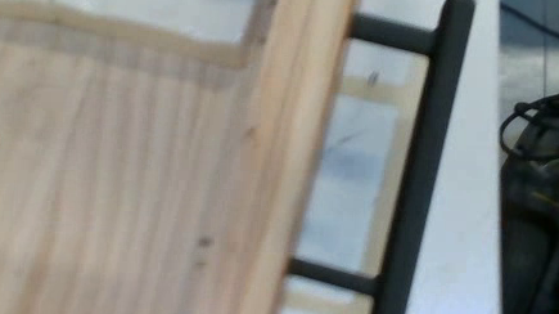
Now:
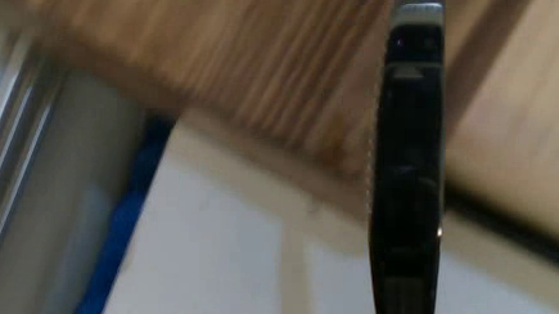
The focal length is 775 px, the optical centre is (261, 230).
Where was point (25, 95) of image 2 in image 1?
out of view
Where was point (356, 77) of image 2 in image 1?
out of view
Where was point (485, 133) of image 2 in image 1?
out of view
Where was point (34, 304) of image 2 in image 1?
out of view
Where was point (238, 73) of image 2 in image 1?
out of view
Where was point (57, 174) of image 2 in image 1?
out of view
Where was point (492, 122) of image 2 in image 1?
out of view
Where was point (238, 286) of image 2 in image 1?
out of view
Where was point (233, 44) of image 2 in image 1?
out of view
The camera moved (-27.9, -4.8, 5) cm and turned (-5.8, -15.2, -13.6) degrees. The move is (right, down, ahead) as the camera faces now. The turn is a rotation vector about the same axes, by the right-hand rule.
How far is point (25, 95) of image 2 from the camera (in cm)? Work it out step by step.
Match in image 1: out of view, so can't triangulate
Depth ≈ 51.3 cm
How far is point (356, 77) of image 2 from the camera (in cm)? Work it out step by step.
Match in image 1: out of view, so can't triangulate
Depth ≈ 33.2 cm
